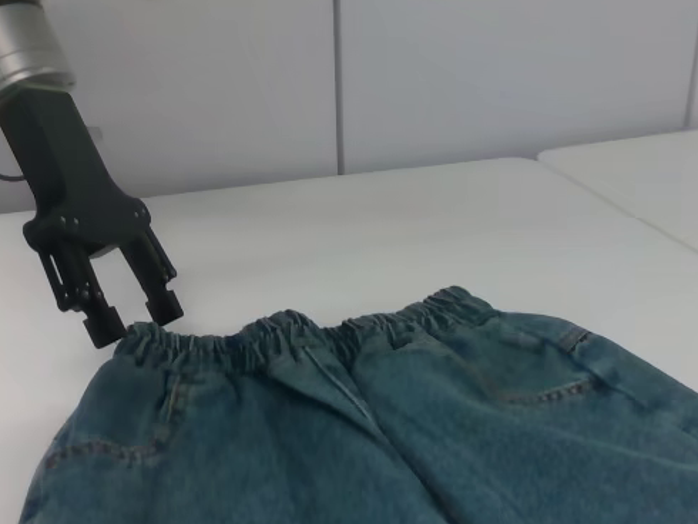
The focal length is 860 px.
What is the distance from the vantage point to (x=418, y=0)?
2.696 feet

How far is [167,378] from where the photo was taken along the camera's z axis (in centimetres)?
50.5

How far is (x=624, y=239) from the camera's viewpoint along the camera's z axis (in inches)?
27.19

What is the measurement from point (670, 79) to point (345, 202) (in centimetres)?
39.1

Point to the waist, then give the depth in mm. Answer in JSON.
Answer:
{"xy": [302, 332], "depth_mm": 527}

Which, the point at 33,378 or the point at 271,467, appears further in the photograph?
the point at 33,378

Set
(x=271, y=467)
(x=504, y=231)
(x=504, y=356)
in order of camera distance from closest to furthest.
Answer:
(x=271, y=467) → (x=504, y=356) → (x=504, y=231)

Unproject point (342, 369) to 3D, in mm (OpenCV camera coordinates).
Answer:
(-4, 63, 499)

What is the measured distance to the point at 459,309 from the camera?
0.561 m

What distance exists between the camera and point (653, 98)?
3.058 feet

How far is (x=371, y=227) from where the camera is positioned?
0.731m

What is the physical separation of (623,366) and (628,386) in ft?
0.056

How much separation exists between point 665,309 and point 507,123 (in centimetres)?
36.7

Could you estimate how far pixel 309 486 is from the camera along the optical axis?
41.7 centimetres

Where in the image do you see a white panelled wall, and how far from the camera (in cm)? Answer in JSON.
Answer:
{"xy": [503, 46], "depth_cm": 86.3}

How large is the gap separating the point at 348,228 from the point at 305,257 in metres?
0.068

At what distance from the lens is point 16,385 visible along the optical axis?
515 millimetres

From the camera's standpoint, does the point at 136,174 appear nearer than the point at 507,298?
No

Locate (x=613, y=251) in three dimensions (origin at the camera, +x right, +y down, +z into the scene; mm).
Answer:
(202, -8, 671)
